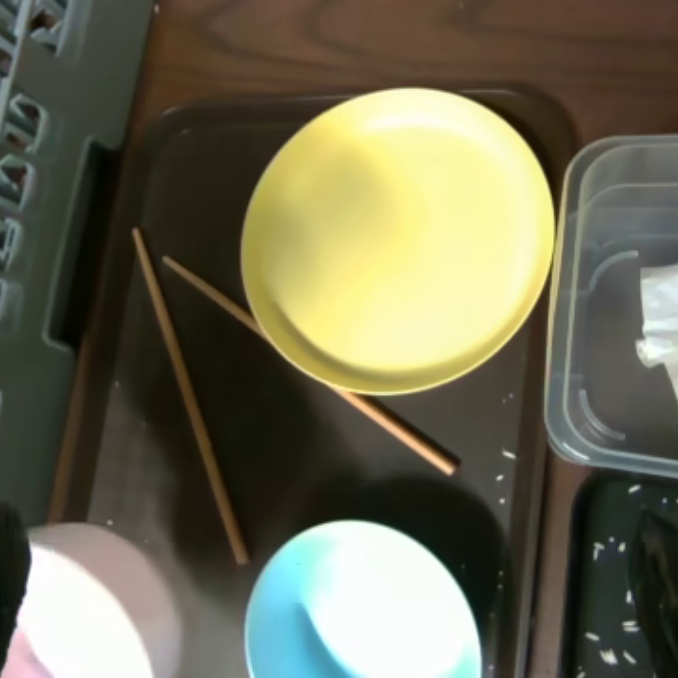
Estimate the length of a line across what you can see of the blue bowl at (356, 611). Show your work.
Physical size ≈ 11.1 cm
Edges: (251, 599), (466, 599)
Size in the image = 466 - 251 = 215 px
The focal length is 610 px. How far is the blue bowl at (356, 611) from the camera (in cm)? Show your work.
Depth = focal length × physical size / size in the image = 610 × 11.1 / 215 = 31.5 cm
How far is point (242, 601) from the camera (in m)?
0.367
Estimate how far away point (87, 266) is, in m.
0.444
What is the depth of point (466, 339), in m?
0.346
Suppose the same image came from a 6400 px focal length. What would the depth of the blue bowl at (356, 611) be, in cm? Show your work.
Depth = focal length × physical size / size in the image = 6400 × 11.1 / 215 = 330.4 cm
